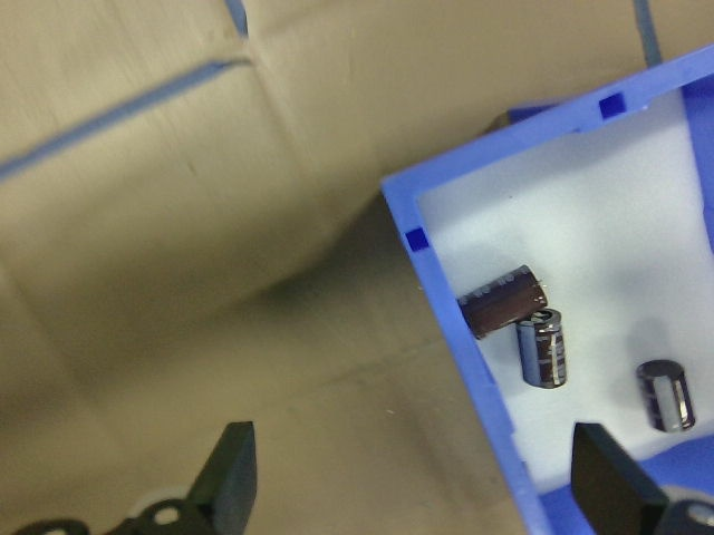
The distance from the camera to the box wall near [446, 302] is 10 in.
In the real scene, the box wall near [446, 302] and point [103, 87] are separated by 11 in, point to point.
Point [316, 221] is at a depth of 15 in.
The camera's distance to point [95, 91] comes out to 14 in.
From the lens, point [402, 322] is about 15 in away.
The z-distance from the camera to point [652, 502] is 4 in.
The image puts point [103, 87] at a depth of 14 in.
